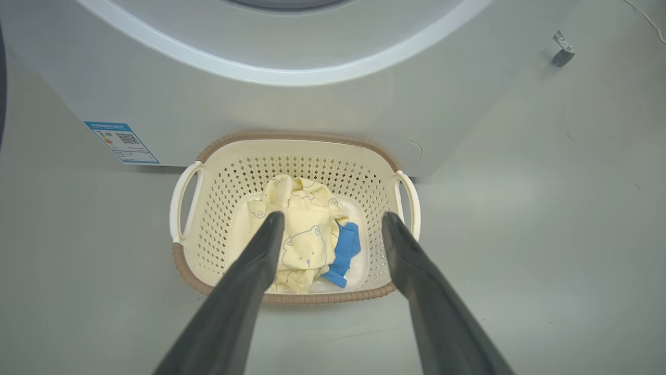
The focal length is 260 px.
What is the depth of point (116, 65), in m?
0.273
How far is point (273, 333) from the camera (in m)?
0.379
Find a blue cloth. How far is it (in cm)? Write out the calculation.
Location: (347, 248)
Endpoints: (333, 283), (354, 223)
Size in pixels = √((354 - 333)² + (283 - 223)²) = 64 px
Actual size ≈ 9.9 cm
Distance from the camera = focal length · actual size / size in pixels = 260 · 9.9 / 64 = 40.2 cm
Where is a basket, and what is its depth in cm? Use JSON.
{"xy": [343, 162], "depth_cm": 41.9}
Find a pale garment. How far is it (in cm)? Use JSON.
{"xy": [297, 196], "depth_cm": 36.1}
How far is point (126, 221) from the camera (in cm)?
42.6
